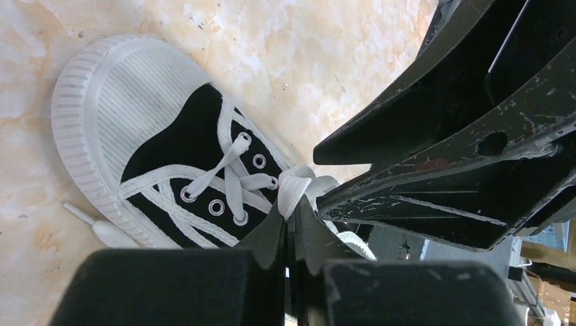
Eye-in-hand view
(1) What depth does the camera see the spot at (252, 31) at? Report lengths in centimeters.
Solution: 23.4 cm.
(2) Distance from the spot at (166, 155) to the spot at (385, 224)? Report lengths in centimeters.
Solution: 11.4 cm.
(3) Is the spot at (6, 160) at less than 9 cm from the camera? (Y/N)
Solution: N.
